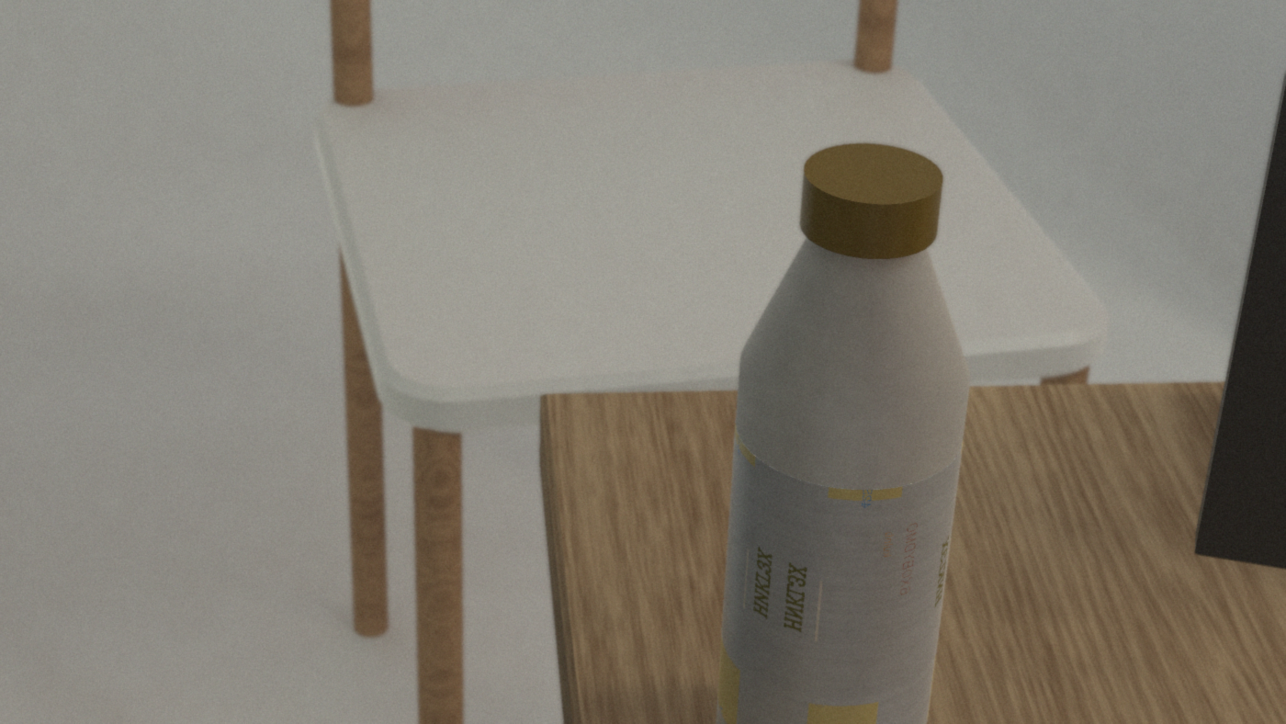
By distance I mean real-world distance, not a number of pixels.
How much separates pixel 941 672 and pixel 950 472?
10.4 cm

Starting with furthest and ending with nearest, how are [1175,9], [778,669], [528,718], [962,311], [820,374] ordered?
[1175,9], [528,718], [962,311], [778,669], [820,374]

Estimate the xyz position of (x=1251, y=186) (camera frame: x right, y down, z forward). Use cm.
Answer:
(69.1, -19.9, 256.1)

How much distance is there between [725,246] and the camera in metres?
1.400

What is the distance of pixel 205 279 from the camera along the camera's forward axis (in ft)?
7.511

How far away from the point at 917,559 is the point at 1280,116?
0.468ft

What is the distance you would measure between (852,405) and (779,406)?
0.055 ft

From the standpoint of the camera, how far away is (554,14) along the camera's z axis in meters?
2.934

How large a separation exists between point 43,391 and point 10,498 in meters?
0.176

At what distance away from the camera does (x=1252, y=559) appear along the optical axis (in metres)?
0.460

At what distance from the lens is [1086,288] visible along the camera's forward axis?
1.370m

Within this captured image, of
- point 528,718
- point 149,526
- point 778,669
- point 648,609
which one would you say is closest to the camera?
point 778,669

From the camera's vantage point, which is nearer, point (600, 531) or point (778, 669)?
point (778, 669)

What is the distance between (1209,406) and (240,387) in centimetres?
150.7

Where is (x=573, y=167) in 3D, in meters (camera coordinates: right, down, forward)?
(-0.046, -0.128, 1.489)

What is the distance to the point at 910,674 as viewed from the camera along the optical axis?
1.734 feet

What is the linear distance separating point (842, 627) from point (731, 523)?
3.6cm

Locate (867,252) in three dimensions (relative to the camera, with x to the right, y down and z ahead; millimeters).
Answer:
(47, -23, 476)

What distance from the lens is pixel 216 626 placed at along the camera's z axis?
1800 millimetres

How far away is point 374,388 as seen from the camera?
168.0 centimetres

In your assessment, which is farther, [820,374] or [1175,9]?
[1175,9]

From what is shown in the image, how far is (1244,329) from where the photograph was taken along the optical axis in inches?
17.15

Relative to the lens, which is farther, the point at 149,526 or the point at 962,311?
the point at 149,526
